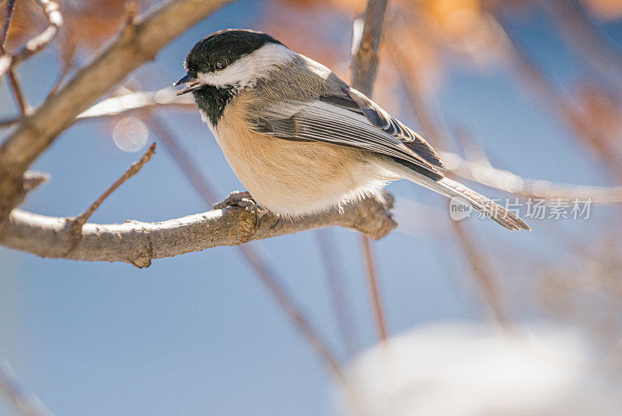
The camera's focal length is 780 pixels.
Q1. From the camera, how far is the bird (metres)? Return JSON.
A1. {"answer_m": 0.253}

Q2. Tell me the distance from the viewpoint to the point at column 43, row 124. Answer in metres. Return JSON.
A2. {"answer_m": 0.162}

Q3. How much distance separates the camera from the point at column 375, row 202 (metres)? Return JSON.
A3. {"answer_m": 0.264}

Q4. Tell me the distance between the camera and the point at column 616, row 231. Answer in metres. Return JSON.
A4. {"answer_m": 0.369}

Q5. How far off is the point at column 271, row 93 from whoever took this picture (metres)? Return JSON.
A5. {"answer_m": 0.260}

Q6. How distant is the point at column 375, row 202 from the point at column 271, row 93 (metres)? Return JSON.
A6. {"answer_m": 0.050}

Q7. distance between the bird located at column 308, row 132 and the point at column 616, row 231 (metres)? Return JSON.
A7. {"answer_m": 0.190}

